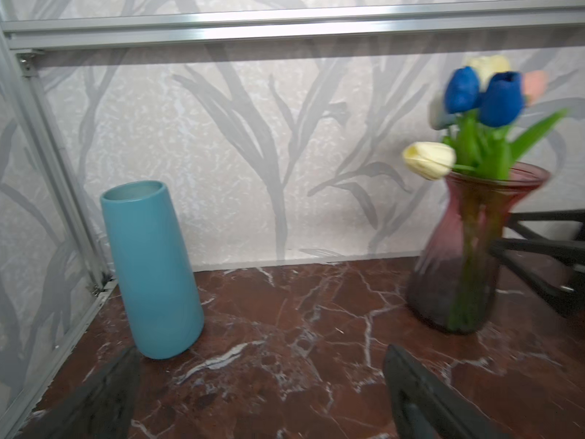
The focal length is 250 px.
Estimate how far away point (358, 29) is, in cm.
35.3
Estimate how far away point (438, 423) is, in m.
0.07
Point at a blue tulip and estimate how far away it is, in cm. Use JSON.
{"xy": [502, 102], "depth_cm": 22.9}
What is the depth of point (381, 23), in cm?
35.3
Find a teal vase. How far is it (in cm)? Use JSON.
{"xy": [149, 250], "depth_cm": 27.8}
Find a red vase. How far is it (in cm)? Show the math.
Location: (456, 270)
Opposite edges: (432, 325), (495, 180)
Size in pixels = sqrt((495 - 432)^2 + (325 - 180)^2) = 158 px
True size: about 20.7 cm
Distance = focal length * true size / size in pixels = 250 * 20.7 / 158 = 32.8 cm
